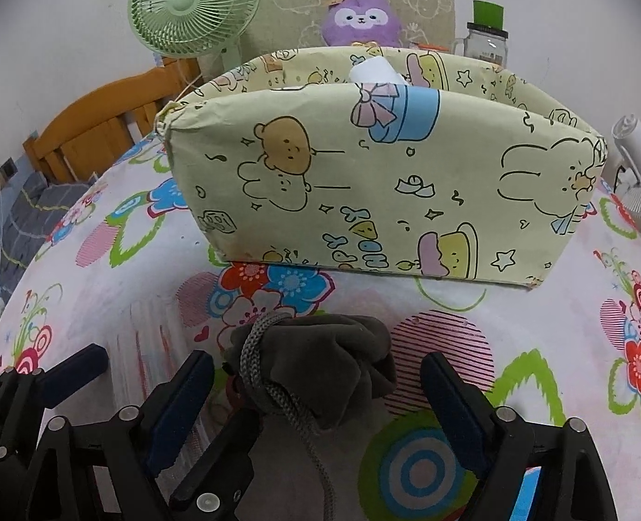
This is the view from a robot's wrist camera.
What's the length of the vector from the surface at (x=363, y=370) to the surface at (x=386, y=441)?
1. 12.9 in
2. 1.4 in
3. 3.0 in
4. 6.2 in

2

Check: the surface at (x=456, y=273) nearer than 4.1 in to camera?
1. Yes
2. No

2

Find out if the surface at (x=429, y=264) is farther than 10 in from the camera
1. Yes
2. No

2

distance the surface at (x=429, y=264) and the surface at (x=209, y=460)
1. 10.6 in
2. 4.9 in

2

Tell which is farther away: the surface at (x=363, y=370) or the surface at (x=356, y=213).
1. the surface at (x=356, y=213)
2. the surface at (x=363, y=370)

1

